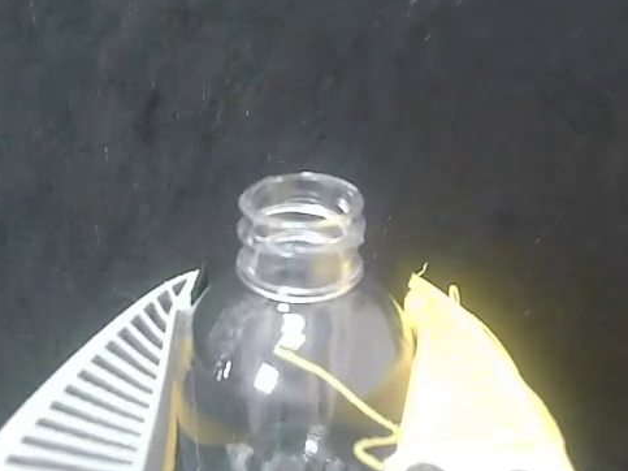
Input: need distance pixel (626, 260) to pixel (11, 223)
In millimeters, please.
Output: 193 millimeters
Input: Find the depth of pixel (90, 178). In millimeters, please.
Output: 180 millimeters
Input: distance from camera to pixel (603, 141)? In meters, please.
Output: 0.205 meters
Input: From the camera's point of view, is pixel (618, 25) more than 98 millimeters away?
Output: yes
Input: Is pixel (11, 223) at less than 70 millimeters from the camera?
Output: no
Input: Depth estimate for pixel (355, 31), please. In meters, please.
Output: 0.203 meters
